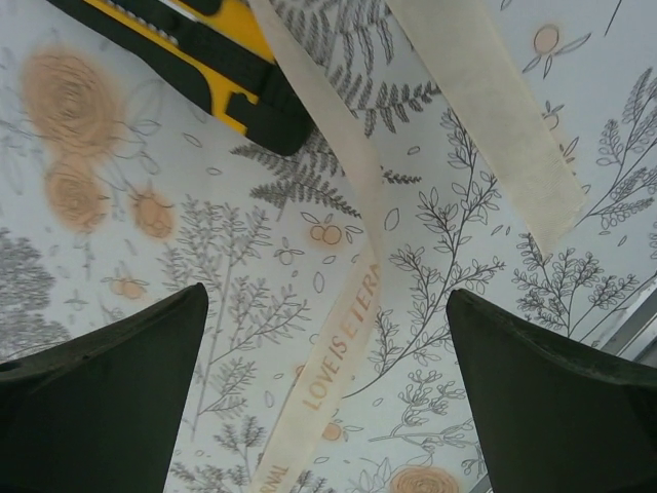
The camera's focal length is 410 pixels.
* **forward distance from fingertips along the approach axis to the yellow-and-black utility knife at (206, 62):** 6 cm
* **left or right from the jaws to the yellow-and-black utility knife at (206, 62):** left
